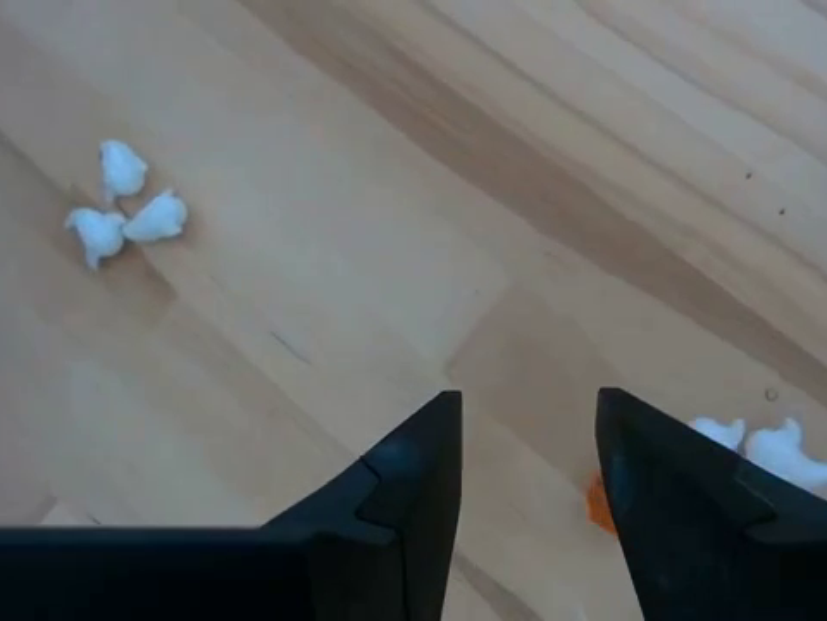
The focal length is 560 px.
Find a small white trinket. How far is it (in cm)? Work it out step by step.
Position in the image: (99, 225)
Edges: (87, 208), (113, 254)
Size in the image = √((113 − 87)² + (254 − 208)²) = 53 px
Physical size ≈ 2.2 cm
Depth = focal length × physical size ÷ size in the image = 560 × 2.2 ÷ 53 = 23.2 cm
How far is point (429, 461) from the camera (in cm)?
7.4
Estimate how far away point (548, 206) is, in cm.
22.2
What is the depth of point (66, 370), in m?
0.228
